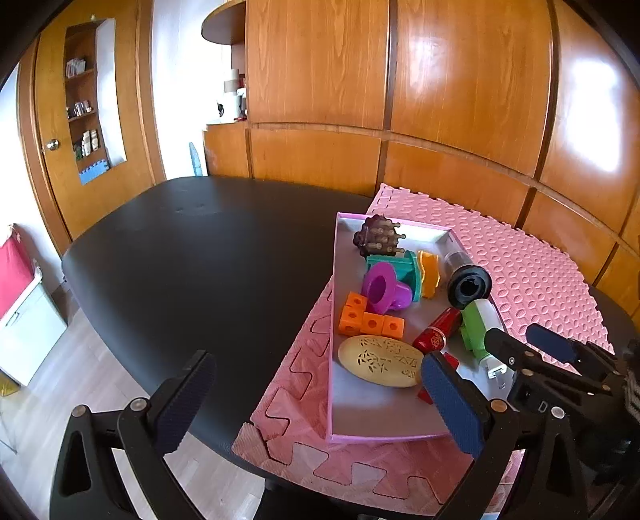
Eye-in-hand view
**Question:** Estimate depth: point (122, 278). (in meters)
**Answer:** Approx. 0.333 m

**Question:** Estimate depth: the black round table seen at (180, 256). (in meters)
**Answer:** Approx. 0.369 m

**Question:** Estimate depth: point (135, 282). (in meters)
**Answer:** Approx. 0.325 m

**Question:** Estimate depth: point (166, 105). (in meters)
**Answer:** Approx. 1.111 m

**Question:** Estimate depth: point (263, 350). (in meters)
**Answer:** Approx. 0.229 m

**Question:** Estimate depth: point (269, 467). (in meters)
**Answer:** Approx. 0.138 m

